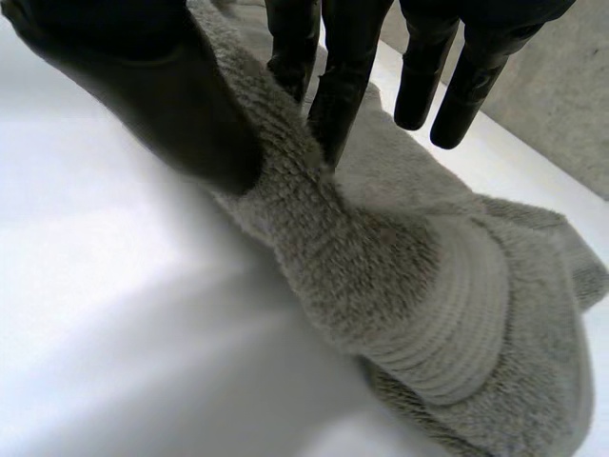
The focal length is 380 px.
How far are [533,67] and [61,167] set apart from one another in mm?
674

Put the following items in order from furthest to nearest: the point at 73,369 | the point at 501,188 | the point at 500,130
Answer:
the point at 500,130 > the point at 501,188 > the point at 73,369

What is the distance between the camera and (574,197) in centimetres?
53.2

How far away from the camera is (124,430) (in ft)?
0.570

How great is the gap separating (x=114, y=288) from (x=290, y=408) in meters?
0.118

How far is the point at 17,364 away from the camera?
0.178m

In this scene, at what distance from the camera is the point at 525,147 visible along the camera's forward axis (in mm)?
615

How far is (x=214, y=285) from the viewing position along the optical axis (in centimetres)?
22.9

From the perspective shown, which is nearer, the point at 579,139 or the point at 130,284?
the point at 130,284

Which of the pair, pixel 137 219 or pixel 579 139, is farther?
pixel 579 139

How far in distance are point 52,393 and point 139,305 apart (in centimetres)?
5.5

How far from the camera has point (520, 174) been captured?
0.519 metres

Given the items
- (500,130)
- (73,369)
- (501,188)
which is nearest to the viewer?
(73,369)

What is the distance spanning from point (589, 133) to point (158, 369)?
26.27 inches

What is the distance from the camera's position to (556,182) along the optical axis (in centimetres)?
55.0

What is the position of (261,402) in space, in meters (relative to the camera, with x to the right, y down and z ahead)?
(-0.021, 0.094, 0.199)

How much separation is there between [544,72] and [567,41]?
48 mm

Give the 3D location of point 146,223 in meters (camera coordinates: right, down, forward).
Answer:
(-0.099, -0.001, 0.238)

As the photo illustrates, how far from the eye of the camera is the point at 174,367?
196 millimetres

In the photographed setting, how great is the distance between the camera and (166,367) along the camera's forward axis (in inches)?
7.67

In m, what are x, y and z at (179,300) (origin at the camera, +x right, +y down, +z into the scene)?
(-0.070, 0.043, 0.217)

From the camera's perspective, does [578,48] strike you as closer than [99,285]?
No

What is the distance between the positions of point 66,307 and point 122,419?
67mm
